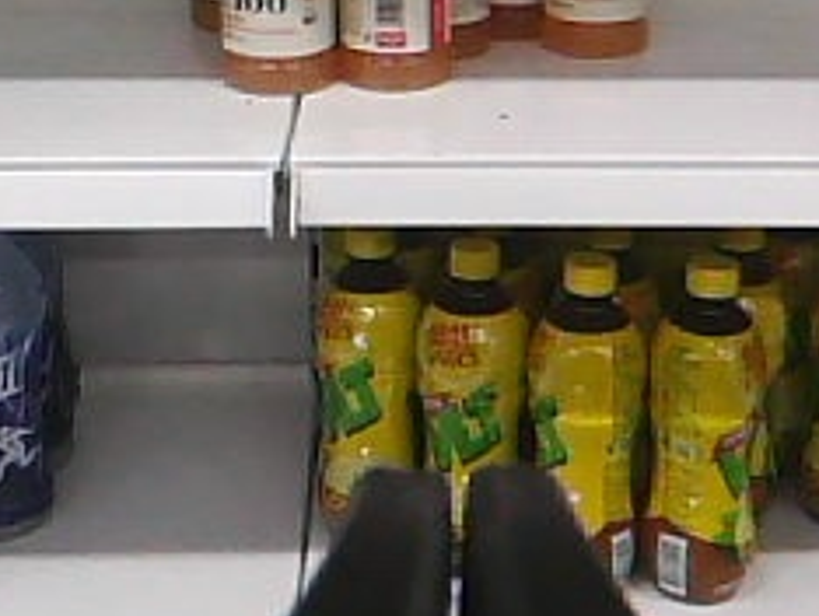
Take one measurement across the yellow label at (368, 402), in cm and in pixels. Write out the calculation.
Real size ≈ 5.6 cm
Endpoints: (320, 402), (411, 402)
Size in pixels = 411 - 320 = 91 px
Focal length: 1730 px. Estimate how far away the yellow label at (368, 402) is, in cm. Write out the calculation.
Distance = focal length × real size / size in pixels = 1730 × 5.6 / 91 = 106.5 cm
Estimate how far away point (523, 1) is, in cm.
106.7
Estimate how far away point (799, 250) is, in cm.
106.6
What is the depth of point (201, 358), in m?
1.29
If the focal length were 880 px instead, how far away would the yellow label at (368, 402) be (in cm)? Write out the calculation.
Distance = focal length × real size / size in pixels = 880 × 5.6 / 91 = 54.2 cm
